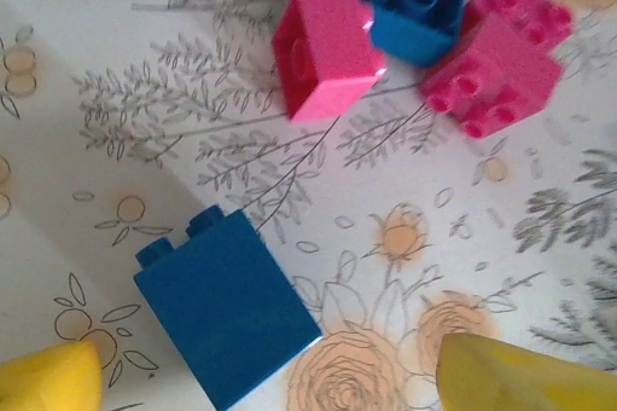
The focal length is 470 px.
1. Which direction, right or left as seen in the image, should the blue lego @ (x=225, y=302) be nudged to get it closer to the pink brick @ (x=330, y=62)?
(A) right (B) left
A
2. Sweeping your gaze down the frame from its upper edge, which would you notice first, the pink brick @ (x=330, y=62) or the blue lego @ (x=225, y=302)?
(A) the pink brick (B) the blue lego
A
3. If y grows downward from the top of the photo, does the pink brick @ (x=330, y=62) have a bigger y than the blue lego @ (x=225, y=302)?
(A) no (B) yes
A
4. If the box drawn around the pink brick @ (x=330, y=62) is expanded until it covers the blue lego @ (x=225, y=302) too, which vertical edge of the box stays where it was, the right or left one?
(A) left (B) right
B
